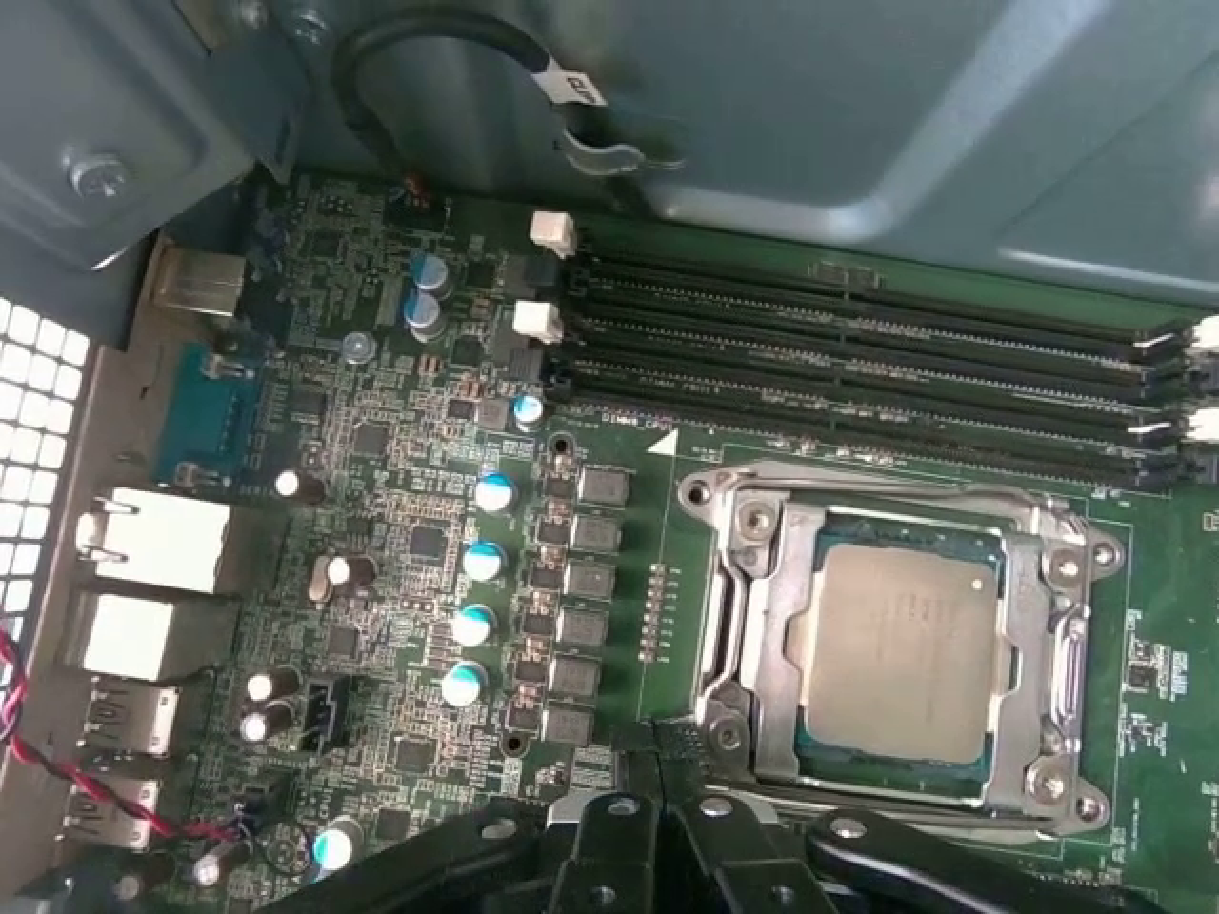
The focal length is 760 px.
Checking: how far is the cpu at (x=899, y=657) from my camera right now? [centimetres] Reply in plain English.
The cpu at (x=899, y=657) has a depth from the camera of 16.2 cm.
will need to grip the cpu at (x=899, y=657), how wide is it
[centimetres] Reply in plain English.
The cpu at (x=899, y=657) is roughly 4.1 cm across.
